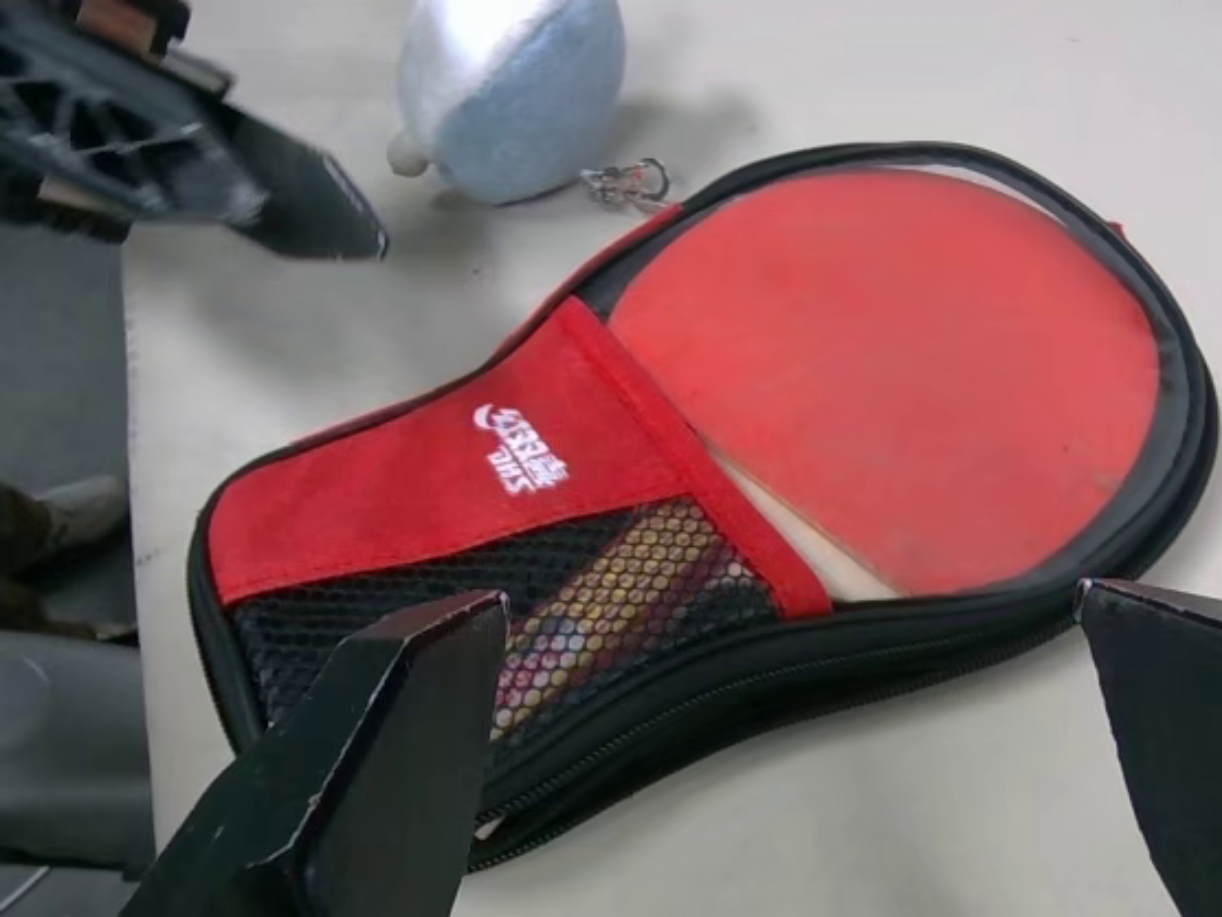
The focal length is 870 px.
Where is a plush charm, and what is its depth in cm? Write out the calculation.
Pixel: (510, 82)
Endpoints: (401, 102), (614, 102)
Span in the image = 614 - 401 = 213 px
Real span ≈ 6.8 cm
Distance from the camera = focal length · real span / span in the image = 870 · 6.8 / 213 = 27.8 cm
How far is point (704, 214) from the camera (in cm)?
27.9
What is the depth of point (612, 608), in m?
0.194
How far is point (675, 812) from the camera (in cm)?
19.2
